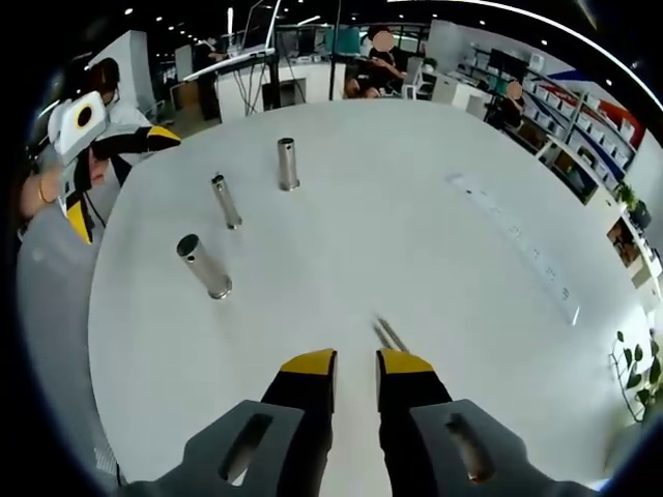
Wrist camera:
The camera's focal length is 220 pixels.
pixel [438, 189] z-depth (centimeters) = 28.6
pixel [255, 220] z-depth (centimeters) = 22.7
pixel [170, 184] z-depth (centimeters) = 26.7
pixel [465, 196] z-depth (centimeters) = 28.5
pixel [479, 310] z-depth (centimeters) = 18.0
pixel [179, 287] z-depth (centimeters) = 17.0
pixel [197, 204] distance from lens (centimeters) = 23.9
3D distance between pixel [179, 287] and pixel [170, 184] (centimeters) = 21.9
